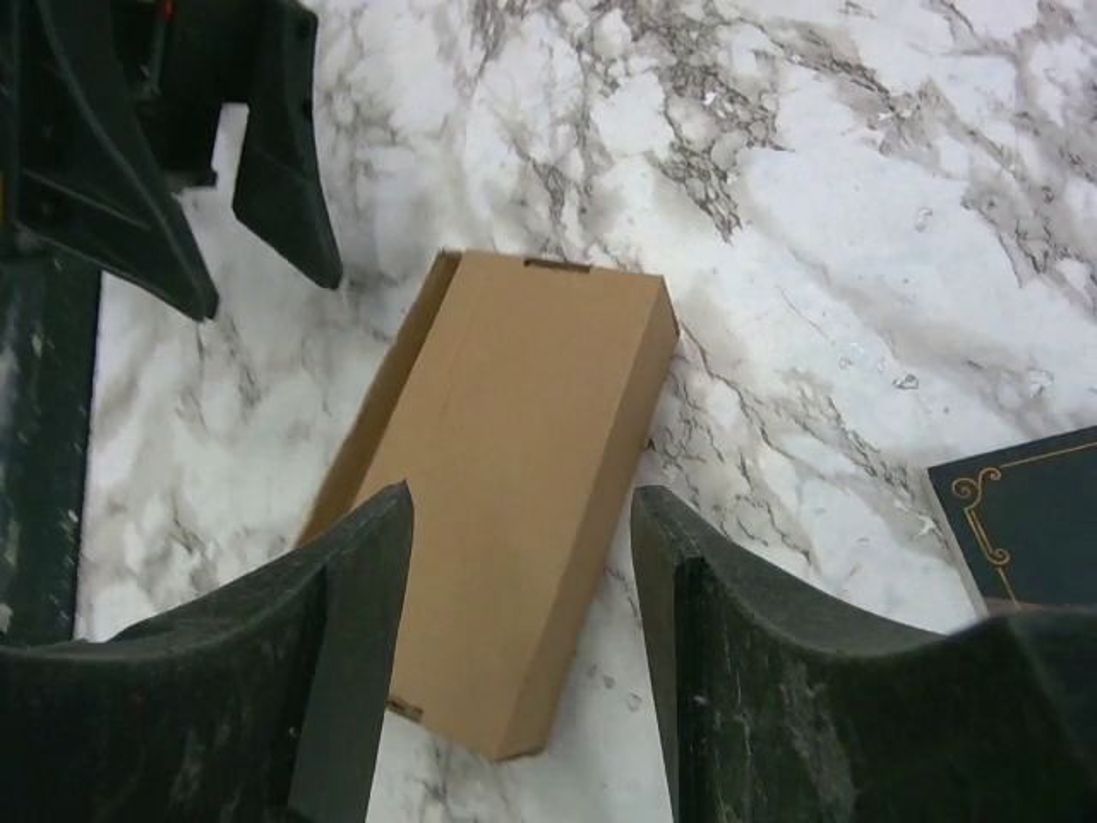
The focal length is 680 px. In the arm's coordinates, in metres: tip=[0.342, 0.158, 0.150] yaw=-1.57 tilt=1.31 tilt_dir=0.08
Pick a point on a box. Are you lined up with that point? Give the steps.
Box: pixel (511, 398)
Spot straight below the gripper: (630, 594)
Offset right in the image: about -0.033 m
Offset up in the image: about 0.068 m
Image right, in the arm's axes = (cos(yaw), sin(yaw)) = (cos(-1.57), sin(-1.57)) = (0.001, -1.000)
Image up, in the arm's axes = (-sin(yaw), cos(yaw)) = (1.000, 0.001)
Move = offset right * image right + offset up * image up = -0.033 * (0.001, -1.000) + 0.068 * (1.000, 0.001) = (0.068, 0.033) m
Target = tip + move = (0.342, 0.158) + (0.068, 0.033) = (0.410, 0.191) m
Length of the move = sqrt(0.068^2 + 0.033^2) = 0.076 m
Lined up (within 0.02 m)? 0.076 >= 0.02, so no
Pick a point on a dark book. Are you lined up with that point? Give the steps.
Dark book: pixel (1015, 506)
Spot straight below the gripper: (630, 594)
Offset right in the image: about 0.139 m
Offset up in the image: about 0.020 m
Image right, in the arm's axes = (cos(yaw), sin(yaw)) = (cos(-1.57), sin(-1.57)) = (0.001, -1.000)
Image up, in the arm's axes = (-sin(yaw), cos(yaw)) = (1.000, 0.001)
Move = offset right * image right + offset up * image up = 0.139 * (0.001, -1.000) + 0.020 * (1.000, 0.001) = (0.020, -0.139) m
Target = tip + move = (0.342, 0.158) + (0.020, -0.139) = (0.362, 0.019) m
Length of the move = sqrt(0.020^2 + (-0.139)^2) = 0.140 m
Lined up (within 0.02 m)? 0.140 >= 0.02, so no
